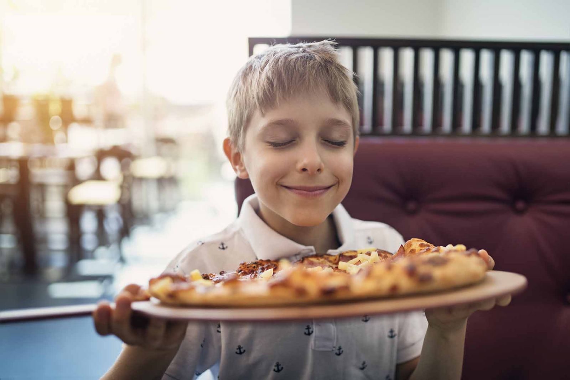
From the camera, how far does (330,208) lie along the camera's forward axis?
0.80 metres

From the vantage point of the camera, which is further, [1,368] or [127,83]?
[127,83]

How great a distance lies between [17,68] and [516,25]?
5083 mm

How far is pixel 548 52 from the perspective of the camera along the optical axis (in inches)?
49.6

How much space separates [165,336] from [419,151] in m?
0.75

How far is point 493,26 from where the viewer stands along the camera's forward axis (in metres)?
2.92

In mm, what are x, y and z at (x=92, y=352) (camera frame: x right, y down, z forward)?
(-944, 798, 2375)

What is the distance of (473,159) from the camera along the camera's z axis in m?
1.10

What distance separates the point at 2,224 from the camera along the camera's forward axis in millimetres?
4355

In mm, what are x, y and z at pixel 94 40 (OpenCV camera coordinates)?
(-2399, -1884, 6102)

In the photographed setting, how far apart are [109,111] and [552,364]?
18.8ft

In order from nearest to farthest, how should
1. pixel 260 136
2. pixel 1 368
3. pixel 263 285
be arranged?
1. pixel 263 285
2. pixel 260 136
3. pixel 1 368

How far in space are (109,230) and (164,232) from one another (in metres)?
0.68

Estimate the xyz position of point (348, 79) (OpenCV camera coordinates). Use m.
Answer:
(0.11, -0.20, 0.86)

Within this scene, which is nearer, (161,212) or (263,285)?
(263,285)

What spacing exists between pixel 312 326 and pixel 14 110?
4.58 metres

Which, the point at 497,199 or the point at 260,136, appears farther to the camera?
the point at 497,199

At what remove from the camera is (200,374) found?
0.93 meters

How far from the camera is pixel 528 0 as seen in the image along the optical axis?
210 cm

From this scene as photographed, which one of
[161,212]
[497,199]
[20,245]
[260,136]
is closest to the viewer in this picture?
[260,136]

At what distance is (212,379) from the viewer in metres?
0.92

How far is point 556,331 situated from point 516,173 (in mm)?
357

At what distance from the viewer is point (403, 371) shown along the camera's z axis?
92 centimetres
